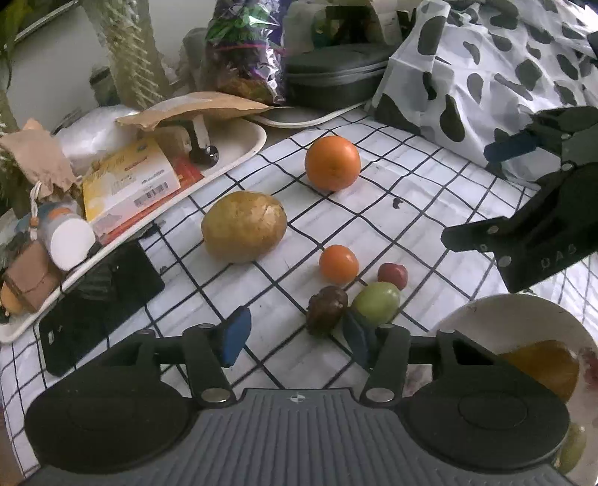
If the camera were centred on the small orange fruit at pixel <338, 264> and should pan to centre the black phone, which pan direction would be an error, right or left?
Right

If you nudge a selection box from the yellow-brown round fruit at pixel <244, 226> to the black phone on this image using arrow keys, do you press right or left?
Left

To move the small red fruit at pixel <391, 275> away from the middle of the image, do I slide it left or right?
Right

